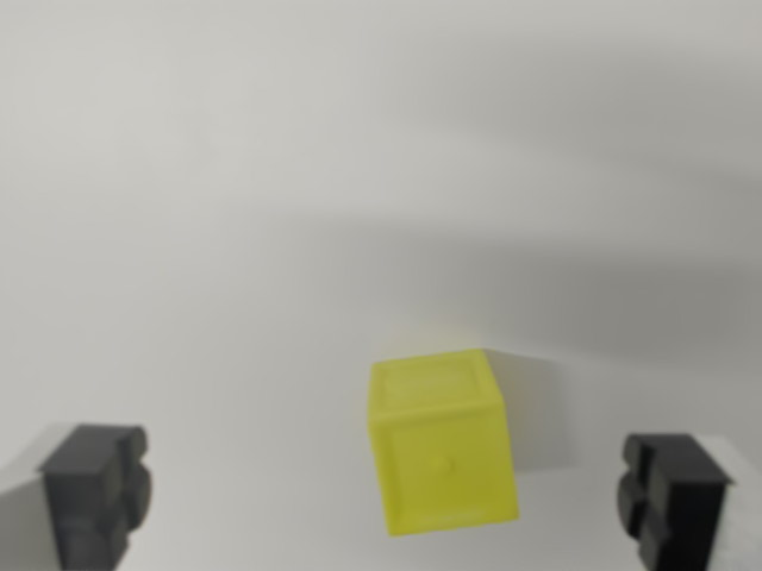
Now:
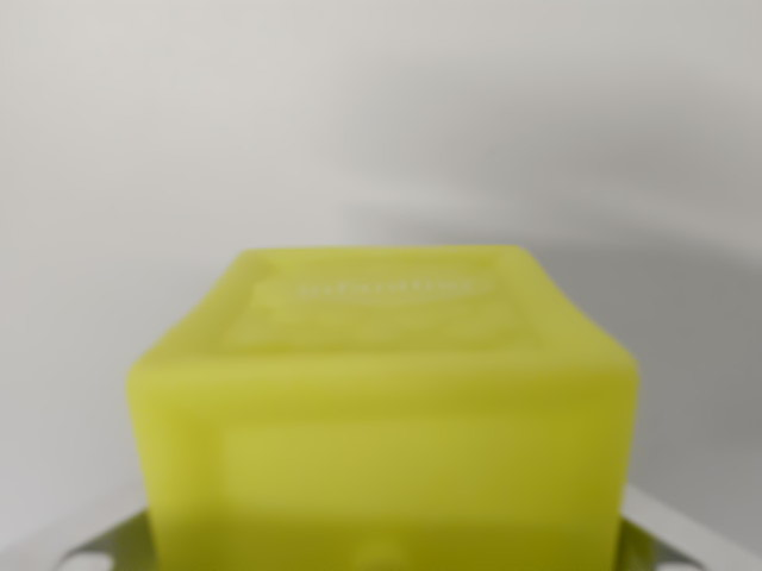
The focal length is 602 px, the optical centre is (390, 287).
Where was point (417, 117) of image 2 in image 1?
[440, 305]
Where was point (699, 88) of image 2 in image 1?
[624, 264]
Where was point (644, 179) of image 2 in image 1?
[598, 323]
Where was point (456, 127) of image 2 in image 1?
[467, 308]
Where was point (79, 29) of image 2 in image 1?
[221, 284]
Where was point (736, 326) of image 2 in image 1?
[680, 409]
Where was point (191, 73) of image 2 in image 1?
[293, 300]
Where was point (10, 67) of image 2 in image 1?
[179, 312]
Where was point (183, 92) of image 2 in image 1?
[290, 312]
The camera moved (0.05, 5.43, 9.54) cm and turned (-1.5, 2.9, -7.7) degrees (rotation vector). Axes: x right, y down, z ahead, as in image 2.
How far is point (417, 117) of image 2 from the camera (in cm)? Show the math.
Match in image 1: (440, 305)
Lens distortion: small
Without the rotation = (440, 305) rotated by (1.5, -2.9, 7.7) degrees = (408, 294)
Disparity in y = 294 - 117 = 177 px
Pixels from centre = 294 - 287 = 7 px
Depth = (focal length * move down - pixels from centre * move ahead) / disparity = (602 * 5.43 - 7 * 9.54) / 177 = (3268.86 - 66.78) / 177 = 3202.08 / 177 = 18.1 cm
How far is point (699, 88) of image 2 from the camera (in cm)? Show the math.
Match in image 1: (624, 264)
Lens distortion: small
Without the rotation = (624, 264) rotated by (1.5, -2.9, 7.7) degrees = (592, 278)
Disparity in y = 278 - 88 = 190 px
Pixels from centre = 278 - 287 = -9 px
Depth = (focal length * move down - pixels from centre * move ahead) / disparity = (602 * 5.43 - (-9) * 9.54) / 190 = (3268.86 - (-85.86)) / 190 = 3354.72 / 190 = 17.7 cm
